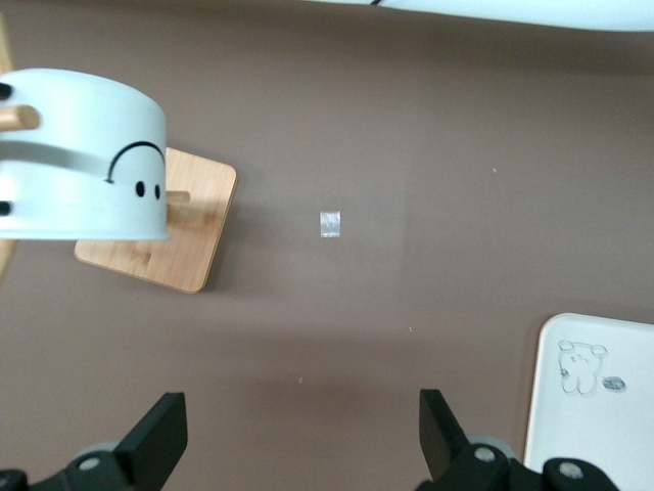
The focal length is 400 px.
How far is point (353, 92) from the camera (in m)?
0.496
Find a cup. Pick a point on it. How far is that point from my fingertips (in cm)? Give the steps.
Where the fingertips would meet: at (305, 399), depth ~ 16.4 cm
Cup: at (77, 152), depth ~ 20.3 cm
Ahead = object depth - fingertip depth = 20.3 - 16.4 = 3.9 cm
Right of the fingertips ~ -12.1 cm
Down from the fingertips ~ -11.2 cm
Total distance = sqrt(ahead**2 + right**2 + down**2) = sqrt(3.9**2 + (-12.1)**2 + (-11.2)**2) = 16.9 cm
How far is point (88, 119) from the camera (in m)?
0.206
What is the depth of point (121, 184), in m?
0.216
